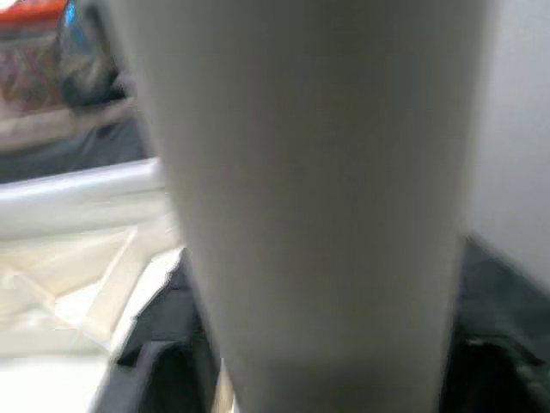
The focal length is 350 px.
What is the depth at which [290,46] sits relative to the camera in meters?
0.038

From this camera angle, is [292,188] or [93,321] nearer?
[292,188]

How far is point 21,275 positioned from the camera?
0.994 feet

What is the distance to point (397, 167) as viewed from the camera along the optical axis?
4.6cm

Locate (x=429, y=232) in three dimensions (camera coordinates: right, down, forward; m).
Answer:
(0.024, 0.005, 0.054)

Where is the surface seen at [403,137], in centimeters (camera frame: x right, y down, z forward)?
(1.6, -0.8, 4.4)

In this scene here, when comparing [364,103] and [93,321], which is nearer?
[364,103]

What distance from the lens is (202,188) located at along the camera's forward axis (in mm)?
50

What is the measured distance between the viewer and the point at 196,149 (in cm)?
4.7

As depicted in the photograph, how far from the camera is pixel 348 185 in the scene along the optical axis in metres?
0.046

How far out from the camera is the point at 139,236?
0.318m

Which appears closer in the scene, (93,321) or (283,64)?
(283,64)

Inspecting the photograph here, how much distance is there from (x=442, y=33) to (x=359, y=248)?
2.9 centimetres

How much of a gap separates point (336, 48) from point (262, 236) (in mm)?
27

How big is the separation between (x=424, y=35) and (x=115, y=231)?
0.336 metres

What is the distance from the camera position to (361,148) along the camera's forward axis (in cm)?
4.4

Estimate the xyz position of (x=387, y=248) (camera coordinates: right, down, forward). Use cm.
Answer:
(1.7, 0.7, 5.2)

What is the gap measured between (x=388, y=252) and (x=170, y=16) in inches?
1.67

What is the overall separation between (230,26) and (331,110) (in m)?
0.015

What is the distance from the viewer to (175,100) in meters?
0.044

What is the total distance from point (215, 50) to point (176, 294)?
46 mm
